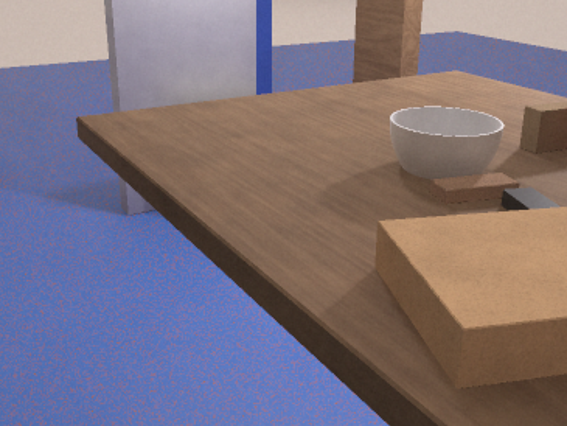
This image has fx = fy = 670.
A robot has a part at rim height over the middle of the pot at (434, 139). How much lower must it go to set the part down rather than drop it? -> 4.7 centimetres.
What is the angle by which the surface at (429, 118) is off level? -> 83 deg.
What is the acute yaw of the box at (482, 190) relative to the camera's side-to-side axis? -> 16 deg.
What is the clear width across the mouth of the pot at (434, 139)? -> 10.8 centimetres.
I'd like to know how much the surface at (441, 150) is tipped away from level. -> 81 deg.
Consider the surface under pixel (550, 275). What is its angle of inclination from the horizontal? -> 0 deg.
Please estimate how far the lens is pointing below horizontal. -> 23 deg.
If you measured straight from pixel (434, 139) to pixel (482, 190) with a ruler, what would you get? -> 6.6 centimetres.
